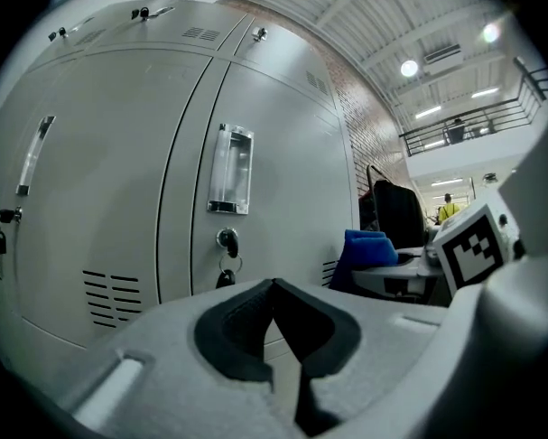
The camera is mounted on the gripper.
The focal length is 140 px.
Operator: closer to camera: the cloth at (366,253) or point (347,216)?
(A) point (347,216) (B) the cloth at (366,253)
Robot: B
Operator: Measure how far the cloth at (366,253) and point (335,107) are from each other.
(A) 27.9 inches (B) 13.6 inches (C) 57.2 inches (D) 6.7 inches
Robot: B
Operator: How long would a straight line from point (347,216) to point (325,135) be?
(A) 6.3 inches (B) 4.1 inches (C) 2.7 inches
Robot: A
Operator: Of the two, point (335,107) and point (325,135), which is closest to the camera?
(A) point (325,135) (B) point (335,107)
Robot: A
